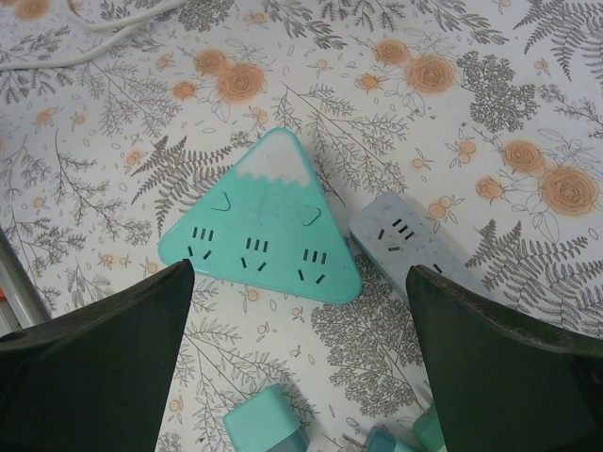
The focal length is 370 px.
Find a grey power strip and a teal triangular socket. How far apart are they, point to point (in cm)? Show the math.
Grey power strip: at (415, 240), depth: about 25.6 cm
Teal triangular socket: at (264, 231), depth: about 26.2 cm
Gap in the image plane: about 10.5 cm
Depth gap = 26.2 - 25.6 = 0.6 cm
Total distance = sqrt(gap in the image plane^2 + depth gap^2) = sqrt(10.5^2 + 0.6^2) = 10.5 cm
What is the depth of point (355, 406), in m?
0.25
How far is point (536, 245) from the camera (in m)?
0.27
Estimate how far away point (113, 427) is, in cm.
8.7
